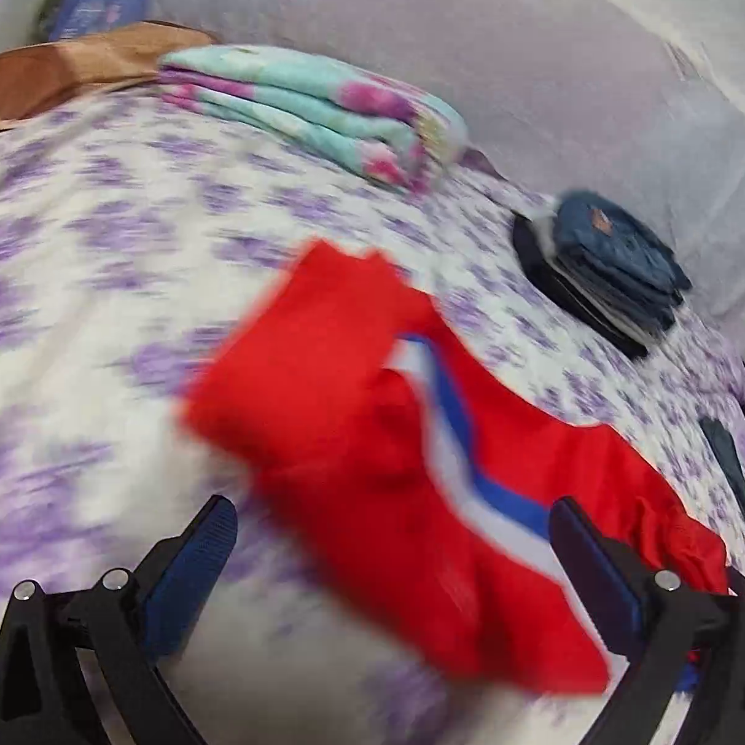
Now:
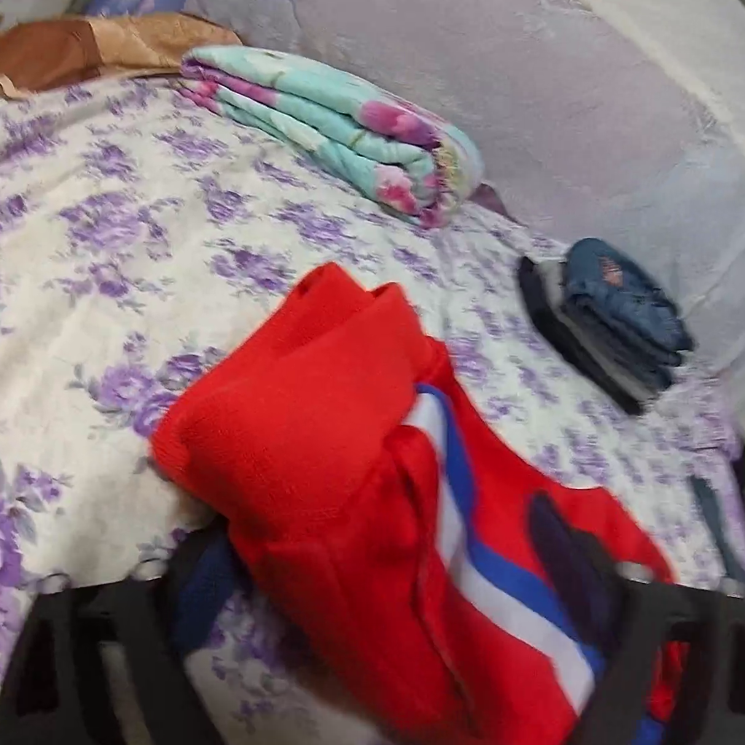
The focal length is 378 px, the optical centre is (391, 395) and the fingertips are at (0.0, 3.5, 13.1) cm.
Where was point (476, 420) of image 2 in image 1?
[471, 364]
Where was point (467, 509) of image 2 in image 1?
[468, 442]
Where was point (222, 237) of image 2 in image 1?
[223, 226]
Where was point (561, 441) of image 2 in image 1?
[562, 384]
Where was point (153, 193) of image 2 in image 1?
[154, 195]
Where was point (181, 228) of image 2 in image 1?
[185, 223]
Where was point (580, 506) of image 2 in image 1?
[583, 442]
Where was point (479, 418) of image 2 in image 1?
[478, 365]
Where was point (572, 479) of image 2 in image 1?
[574, 418]
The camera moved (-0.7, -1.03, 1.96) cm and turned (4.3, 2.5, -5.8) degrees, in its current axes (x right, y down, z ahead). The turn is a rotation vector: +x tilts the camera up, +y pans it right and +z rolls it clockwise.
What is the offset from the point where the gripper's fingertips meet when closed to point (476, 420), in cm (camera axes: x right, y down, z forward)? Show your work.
Same point in image 1: (471, 364)
Lens distortion: small
With the camera's turn undone = (471, 364) rotated by (-4.3, -2.5, 5.8) degrees = (455, 400)
Parallax in x = 455 - 476 = -21 px
Pixels from centre = 455 - 391 = 64 px
Depth = (focal length * move right - pixels from centre * move ahead) / parallax = (378 * (-0.7) - 64 * 1.96) / (-21) = (-264.6 - 125.44) / (-21) = -390.04 / (-21) = 18.6 cm
Right of the camera = (x - centre x) * depth / focal length = (476 - 391) * 18.6 / 378 = 4.2 cm
Down from the camera = (y - centre y) * depth / focal length = (420 - 395) * 18.6 / 378 = 1.2 cm
From the fingertips = (right, down, depth) - fingertips = (4.2, 1.2, 18.6) - (0.0, 3.5, 13.1) = (4.2, -2.3, 5.5) cm
Between the fingers? no
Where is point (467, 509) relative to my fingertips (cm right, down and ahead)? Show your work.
Same point in image 1: (468, 442)
Lens distortion: too large to triangulate
Depth by eye: about 14.7 cm
Right of the camera: about 3.1 cm
Down from the camera: about 4.6 cm
From the fingertips = (right, down, depth) - fingertips = (3.1, 4.6, 14.7) - (0.0, 3.5, 13.1) = (3.1, 1.1, 1.6) cm
Between the fingers? maybe
